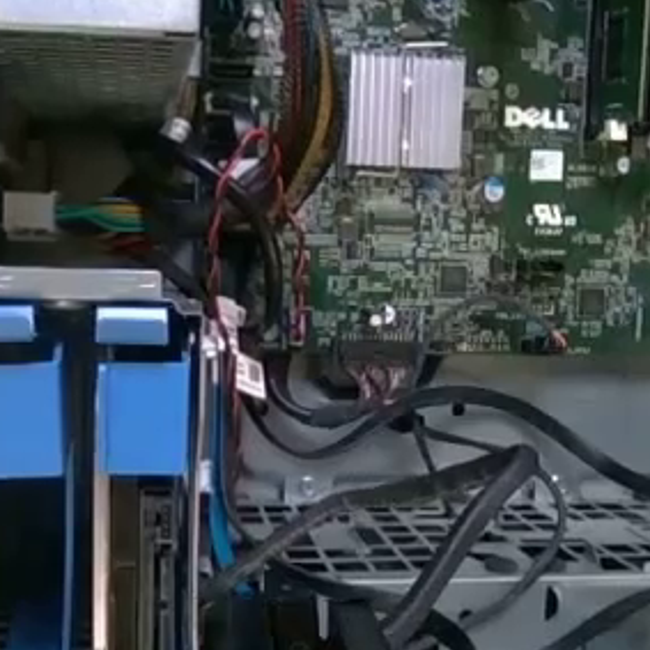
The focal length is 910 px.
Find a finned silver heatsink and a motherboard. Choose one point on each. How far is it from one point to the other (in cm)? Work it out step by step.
Finned silver heatsink: pixel (403, 125), depth ≈ 33.8 cm
Motherboard: pixel (607, 3), depth ≈ 33.9 cm
Difference in the image plane ≈ 9.0 cm
Depth difference = 33.9 - 33.8 = 0.1 cm
Distance = sqrt(difference in the image plane^2 + depth difference^2) = sqrt(9.0^2 + 0.1^2) = 9.0 cm
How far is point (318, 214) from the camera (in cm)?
34.4
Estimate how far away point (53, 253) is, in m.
0.267
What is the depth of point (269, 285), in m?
0.277
